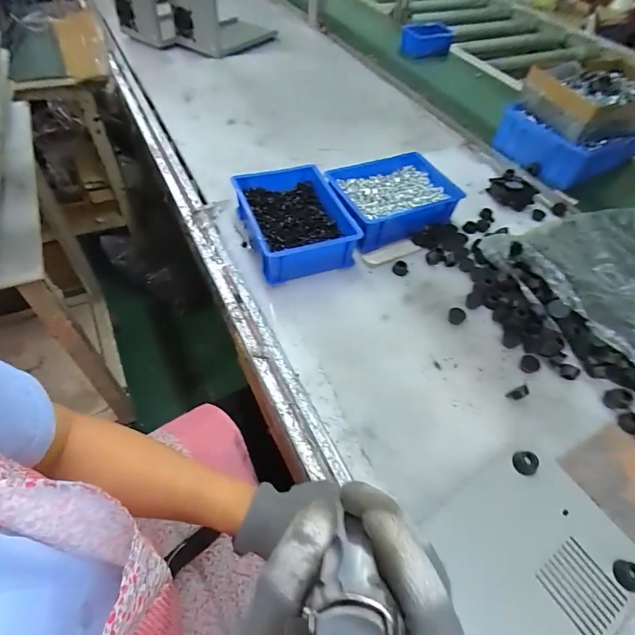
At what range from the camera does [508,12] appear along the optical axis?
5.174 feet

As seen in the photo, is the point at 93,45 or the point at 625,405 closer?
the point at 625,405

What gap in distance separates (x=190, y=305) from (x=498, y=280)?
117.7 centimetres

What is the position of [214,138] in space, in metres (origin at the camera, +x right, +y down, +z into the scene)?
(-0.218, -0.380, 0.817)

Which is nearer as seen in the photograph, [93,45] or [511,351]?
[511,351]

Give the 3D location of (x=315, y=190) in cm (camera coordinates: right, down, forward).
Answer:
(-0.4, -20.8, 62.9)

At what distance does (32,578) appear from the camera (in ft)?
0.650

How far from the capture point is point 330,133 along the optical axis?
1033 mm

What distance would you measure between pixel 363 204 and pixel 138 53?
2.817 ft

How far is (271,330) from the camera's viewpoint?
515 millimetres

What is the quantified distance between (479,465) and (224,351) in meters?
1.276

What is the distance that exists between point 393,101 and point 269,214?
0.649 metres

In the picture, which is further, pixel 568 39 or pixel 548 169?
pixel 568 39

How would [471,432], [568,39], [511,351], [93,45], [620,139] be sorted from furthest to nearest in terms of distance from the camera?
[568,39] > [93,45] > [620,139] > [511,351] > [471,432]

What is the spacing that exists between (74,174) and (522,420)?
136.3 cm

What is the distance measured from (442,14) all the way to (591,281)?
1670mm

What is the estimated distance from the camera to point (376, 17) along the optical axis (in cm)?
120.0

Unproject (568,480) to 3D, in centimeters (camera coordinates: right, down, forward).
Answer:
(26.9, 17.5, 41.3)

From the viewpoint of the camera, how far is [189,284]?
4.657ft

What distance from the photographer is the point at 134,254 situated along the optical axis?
138.8 cm

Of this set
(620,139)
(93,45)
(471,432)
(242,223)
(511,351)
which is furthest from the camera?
(93,45)

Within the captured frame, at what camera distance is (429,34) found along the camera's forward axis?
117.6 cm

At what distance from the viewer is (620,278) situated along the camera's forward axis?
540 millimetres
